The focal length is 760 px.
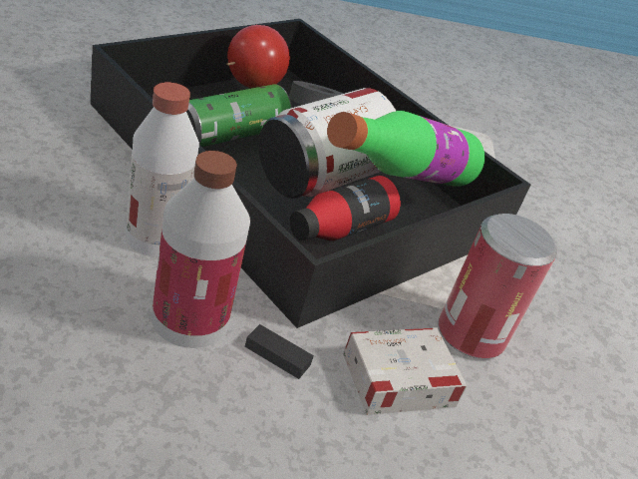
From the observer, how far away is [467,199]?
86.9cm

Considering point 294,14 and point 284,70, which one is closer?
point 284,70

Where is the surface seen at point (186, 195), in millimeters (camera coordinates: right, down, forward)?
(-98, -33, 558)

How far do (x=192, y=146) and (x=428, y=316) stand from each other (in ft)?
0.892

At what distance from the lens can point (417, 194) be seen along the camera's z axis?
87.7cm

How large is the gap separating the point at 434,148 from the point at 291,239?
0.168 meters

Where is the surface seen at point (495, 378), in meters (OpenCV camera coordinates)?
(0.157, 0.123, 0.679)

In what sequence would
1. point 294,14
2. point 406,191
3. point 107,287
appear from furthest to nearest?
1. point 294,14
2. point 406,191
3. point 107,287

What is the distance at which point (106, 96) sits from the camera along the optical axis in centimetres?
83.8

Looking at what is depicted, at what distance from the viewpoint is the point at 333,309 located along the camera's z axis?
69.3 centimetres

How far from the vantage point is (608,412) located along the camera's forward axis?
2.226 feet

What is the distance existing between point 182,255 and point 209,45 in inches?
17.50

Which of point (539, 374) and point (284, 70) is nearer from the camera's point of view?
point (539, 374)

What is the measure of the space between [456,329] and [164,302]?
0.260 m

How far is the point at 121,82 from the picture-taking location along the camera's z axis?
0.802 m

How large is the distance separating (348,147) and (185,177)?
14.4 cm

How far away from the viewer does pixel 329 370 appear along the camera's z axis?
642 millimetres

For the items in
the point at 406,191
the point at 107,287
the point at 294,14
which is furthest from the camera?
the point at 294,14

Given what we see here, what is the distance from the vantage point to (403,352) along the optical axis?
636 millimetres

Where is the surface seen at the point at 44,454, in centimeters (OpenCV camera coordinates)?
(-19.1, 15.0, 52.1)

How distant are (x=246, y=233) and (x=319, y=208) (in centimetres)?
17.3

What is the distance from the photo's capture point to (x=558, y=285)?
0.807 metres
